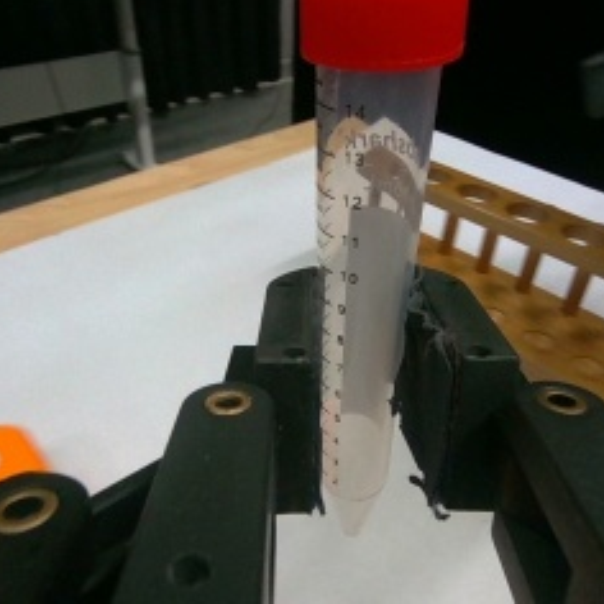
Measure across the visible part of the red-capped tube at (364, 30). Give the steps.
Physical span ≈ 1.9 cm
Opposite edges: (303, 30), (464, 30)
Span in pixels = 464 - 303 = 161 px
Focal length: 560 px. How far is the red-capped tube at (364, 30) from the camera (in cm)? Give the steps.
Depth = focal length × physical span / span in pixels = 560 × 1.9 / 161 = 6.6 cm
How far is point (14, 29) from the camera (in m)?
1.717
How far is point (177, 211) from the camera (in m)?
0.449
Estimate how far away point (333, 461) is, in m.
0.108
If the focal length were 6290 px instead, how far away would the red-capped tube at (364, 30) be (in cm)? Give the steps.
Depth = focal length × physical span / span in pixels = 6290 × 1.9 / 161 = 74.2 cm
